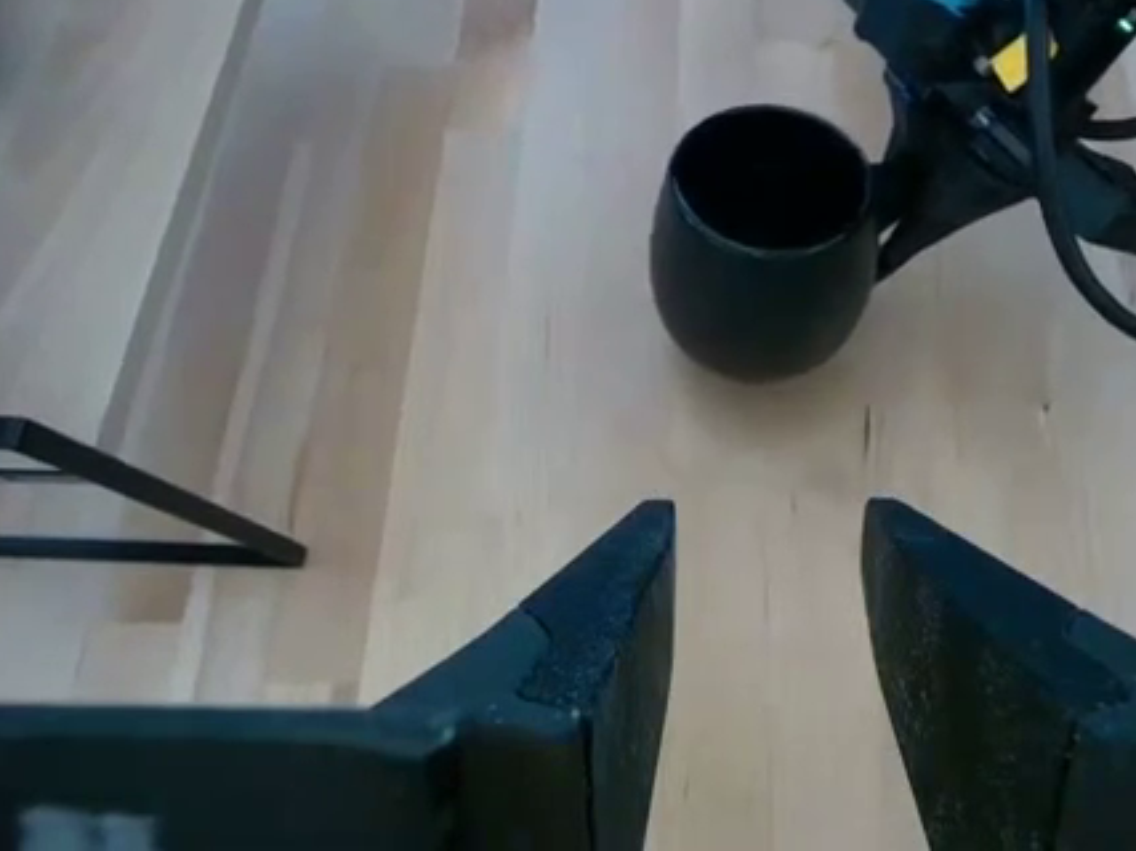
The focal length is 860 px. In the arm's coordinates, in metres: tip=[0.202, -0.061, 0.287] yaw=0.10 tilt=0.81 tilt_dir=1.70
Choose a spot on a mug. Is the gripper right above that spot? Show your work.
Mug: at (759, 328)
Going straight down, the gripper lands at: (737, 728)
Offset right in the image ≈ 0.012 m
Offset up in the image ≈ 0.149 m
Image right, in the arm's axes = (cos(yaw), sin(yaw)) = (cos(0.10), sin(0.10)) = (0.995, 0.100)
Image up, in the arm's axes = (-sin(yaw), cos(yaw)) = (-0.100, 0.995)
Move = offset right × image right + offset up × image up = 0.012 × (0.995, 0.100) + 0.149 × (-0.100, 0.995) = (-0.003, 0.149) m
New position = tip + move = (0.202, -0.061) + (-0.003, 0.149) = (0.199, 0.088) m
Length of the move = √((-0.003)² + 0.149²) = 0.149 m
Lined up (within 0.02 m)? 0.149 ≥ 0.02, so no
